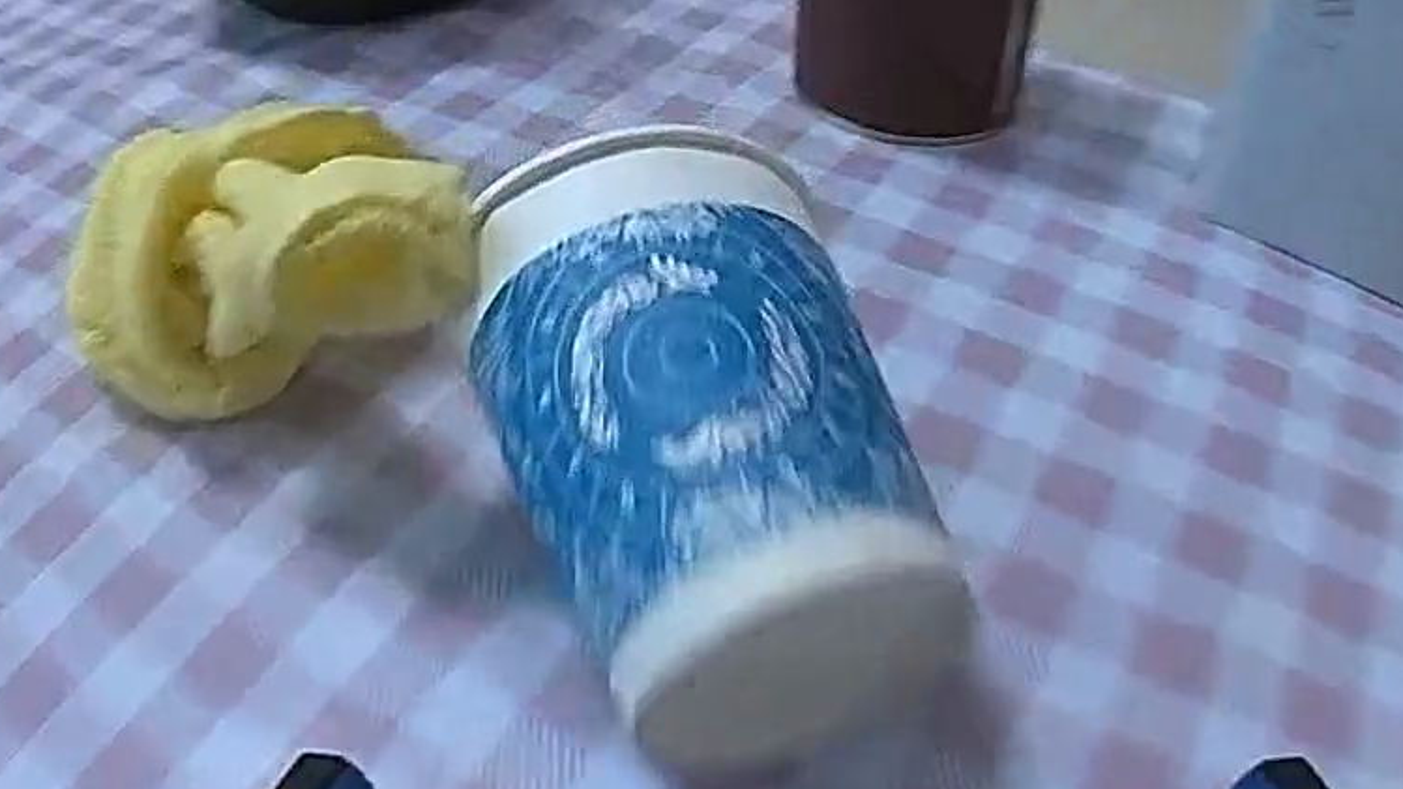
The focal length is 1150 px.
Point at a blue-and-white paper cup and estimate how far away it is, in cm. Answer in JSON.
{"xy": [695, 422], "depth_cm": 15.0}
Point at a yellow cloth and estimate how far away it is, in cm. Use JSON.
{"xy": [259, 237], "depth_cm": 16.8}
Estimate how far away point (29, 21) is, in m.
0.36
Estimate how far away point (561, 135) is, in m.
0.30
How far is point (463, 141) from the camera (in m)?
0.30
